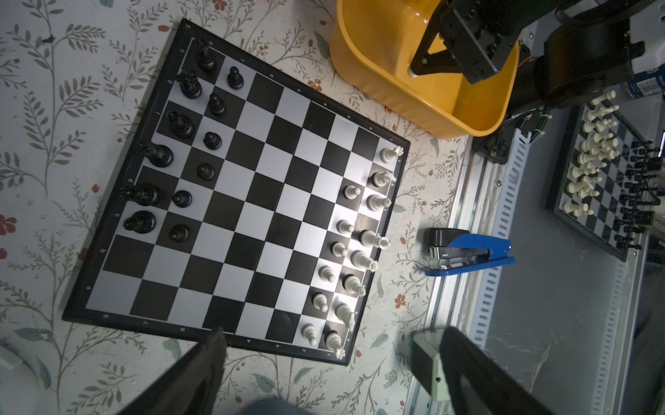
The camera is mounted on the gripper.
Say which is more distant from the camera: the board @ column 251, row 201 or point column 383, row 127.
point column 383, row 127
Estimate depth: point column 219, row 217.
9.5 inches
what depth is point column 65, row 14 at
8.4 inches
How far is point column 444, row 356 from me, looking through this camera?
3.6 inches
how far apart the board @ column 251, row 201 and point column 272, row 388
8.2 inches
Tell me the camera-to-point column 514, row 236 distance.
15.9 inches
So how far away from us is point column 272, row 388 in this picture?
10.8 inches
